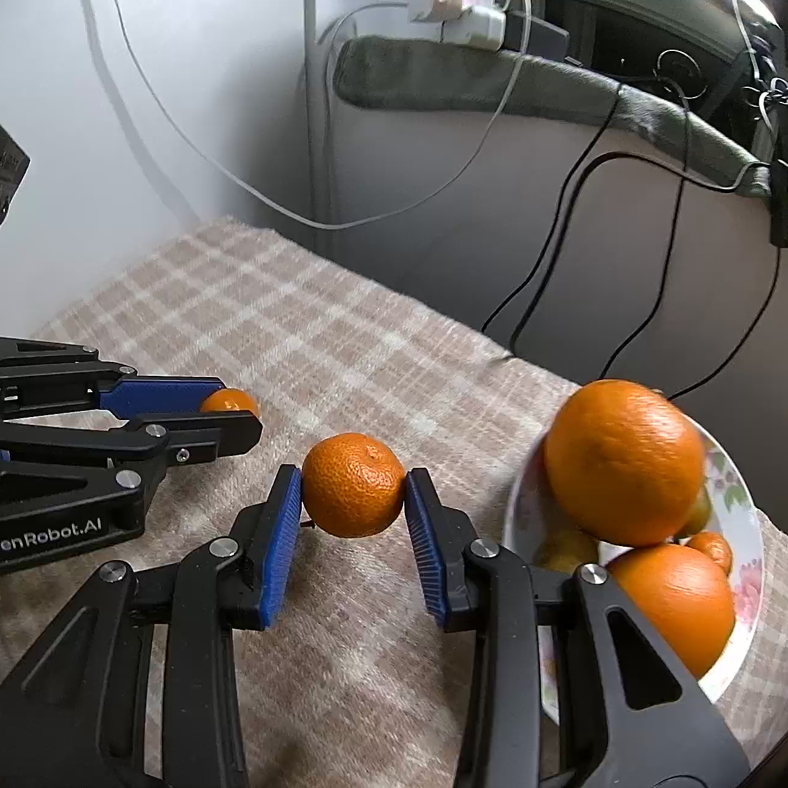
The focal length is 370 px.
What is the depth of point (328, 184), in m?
0.426
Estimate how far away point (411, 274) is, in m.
0.428
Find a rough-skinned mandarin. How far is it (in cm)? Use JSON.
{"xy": [353, 485], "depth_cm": 11.2}
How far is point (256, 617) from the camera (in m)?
0.064
